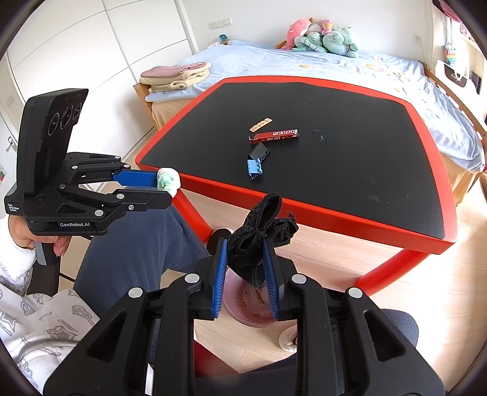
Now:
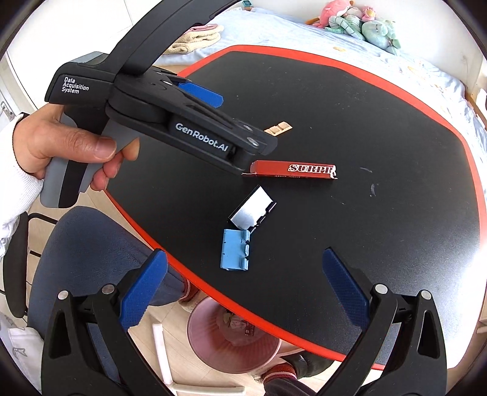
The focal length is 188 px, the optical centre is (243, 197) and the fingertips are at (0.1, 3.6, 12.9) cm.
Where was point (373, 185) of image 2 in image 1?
[322, 136]
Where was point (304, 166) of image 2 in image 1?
[280, 132]
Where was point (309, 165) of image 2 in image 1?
[283, 131]
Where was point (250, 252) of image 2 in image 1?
[262, 168]
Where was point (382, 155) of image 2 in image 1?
[328, 122]
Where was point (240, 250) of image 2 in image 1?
[257, 166]
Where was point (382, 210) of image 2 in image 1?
[330, 145]
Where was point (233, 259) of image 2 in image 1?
[254, 169]
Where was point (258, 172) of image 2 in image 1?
[258, 138]
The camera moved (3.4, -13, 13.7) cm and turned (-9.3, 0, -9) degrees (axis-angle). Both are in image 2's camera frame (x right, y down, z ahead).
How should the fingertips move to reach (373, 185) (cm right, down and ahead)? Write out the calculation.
Same point in image 1: (322, 136)
Lens distortion: too large to triangulate
Estimated depth ≈ 16.5 cm
Right of the camera ≈ 14.0 cm
Down from the camera ≈ -1.3 cm
Offset = (right, down, depth) − fingertips = (14.0, -1.3, 16.5) − (0.1, 3.6, 12.9) = (13.9, -4.9, 3.6) cm
Would the fingertips close on that exact spot? no
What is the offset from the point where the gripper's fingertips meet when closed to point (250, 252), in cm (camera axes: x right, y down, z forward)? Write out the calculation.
Same point in image 1: (262, 168)
Lens distortion: small
With the camera's turn undone = (262, 168) rotated by (9.3, 0, 9) degrees = (270, 139)
Parallax in y = 139 − 252 = -113 px
Pixels from centre = 139 − 197 = -58 px
Depth = (focal length × move down − pixels from centre × move ahead) ÷ parallax = (188 × (-13) − (-58) × 13.7) ÷ (-113) = (-2444 − (-794.6)) ÷ (-113) = -1649.4 ÷ (-113) = 14.6 cm
Right of the camera = (x − centre x) × depth ÷ focal length = (250 − 243) × 14.6 ÷ 188 = 0.5 cm
Down from the camera = (y − centre y) × depth ÷ focal length = (252 − 197) × 14.6 ÷ 188 = 4.3 cm
Offset = (right, down, depth) − fingertips = (0.5, 4.3, 14.6) − (0.1, 3.6, 12.9) = (0.4, 0.7, 1.7) cm
Would the fingertips close on that exact spot? maybe
